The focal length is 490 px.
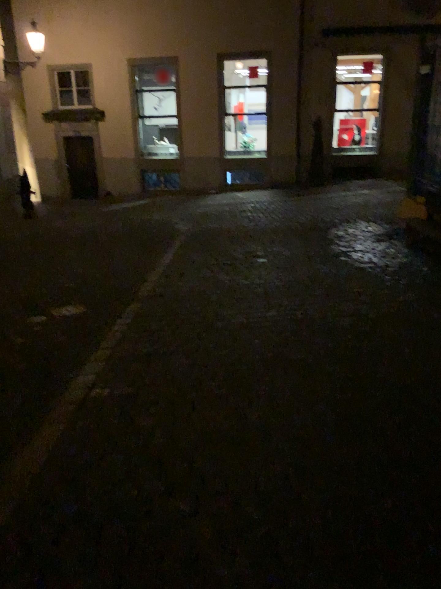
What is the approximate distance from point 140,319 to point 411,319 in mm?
2352

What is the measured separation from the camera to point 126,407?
2936 millimetres

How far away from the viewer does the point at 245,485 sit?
2.16m

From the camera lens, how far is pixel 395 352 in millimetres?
3408

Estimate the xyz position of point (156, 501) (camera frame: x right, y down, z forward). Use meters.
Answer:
(-0.27, 0.90, 2.07)

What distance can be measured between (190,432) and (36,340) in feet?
6.63

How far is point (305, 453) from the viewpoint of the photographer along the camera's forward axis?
2357 millimetres

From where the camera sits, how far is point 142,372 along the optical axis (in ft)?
11.2

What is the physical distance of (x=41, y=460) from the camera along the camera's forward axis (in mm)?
2455

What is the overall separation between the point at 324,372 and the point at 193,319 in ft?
5.10

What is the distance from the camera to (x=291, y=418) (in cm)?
266

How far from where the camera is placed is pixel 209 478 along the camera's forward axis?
2225 mm

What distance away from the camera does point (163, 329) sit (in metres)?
4.24

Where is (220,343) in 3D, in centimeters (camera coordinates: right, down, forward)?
(1, 43, 383)

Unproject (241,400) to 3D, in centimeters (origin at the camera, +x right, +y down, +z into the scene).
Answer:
(13, 67, 291)
